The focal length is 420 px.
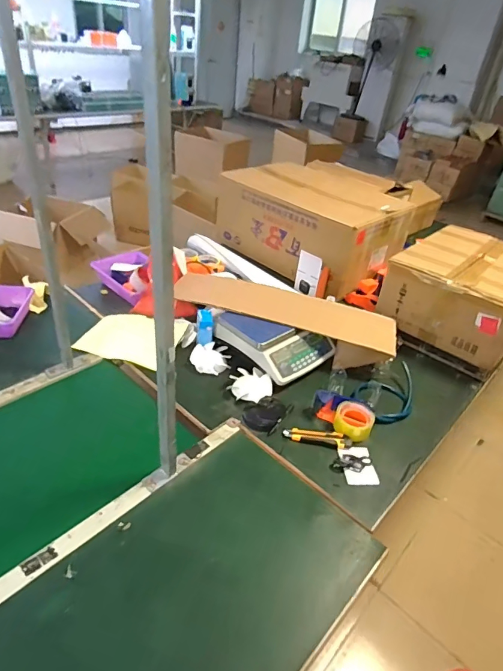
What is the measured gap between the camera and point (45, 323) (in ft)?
4.040

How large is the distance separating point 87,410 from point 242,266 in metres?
0.765

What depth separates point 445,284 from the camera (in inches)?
46.18

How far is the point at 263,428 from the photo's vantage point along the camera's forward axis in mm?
989

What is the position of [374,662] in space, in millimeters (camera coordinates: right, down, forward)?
(369, 979, 1256)

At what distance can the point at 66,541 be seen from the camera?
29.20 inches

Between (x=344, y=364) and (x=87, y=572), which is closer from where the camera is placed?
(x=87, y=572)

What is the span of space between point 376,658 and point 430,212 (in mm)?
1777

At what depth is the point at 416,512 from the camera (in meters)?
1.604

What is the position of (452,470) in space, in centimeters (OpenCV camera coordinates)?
(82.4, 55.6, 172.3)

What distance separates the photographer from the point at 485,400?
2.102 metres

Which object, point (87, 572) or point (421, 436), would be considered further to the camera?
point (421, 436)

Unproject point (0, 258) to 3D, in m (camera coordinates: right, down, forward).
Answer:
(-0.974, -0.300, 1.632)

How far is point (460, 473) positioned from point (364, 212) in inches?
44.38

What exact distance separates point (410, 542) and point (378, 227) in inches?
45.40

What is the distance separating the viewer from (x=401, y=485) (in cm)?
89.8

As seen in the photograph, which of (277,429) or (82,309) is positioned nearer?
(277,429)

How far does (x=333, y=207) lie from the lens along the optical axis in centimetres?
149.9

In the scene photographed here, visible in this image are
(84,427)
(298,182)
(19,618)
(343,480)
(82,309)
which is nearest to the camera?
(19,618)

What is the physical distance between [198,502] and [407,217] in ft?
4.120

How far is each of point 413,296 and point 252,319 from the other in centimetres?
49.5

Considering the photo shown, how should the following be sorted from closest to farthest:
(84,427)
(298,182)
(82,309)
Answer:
1. (84,427)
2. (82,309)
3. (298,182)

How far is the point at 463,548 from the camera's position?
4.959 feet
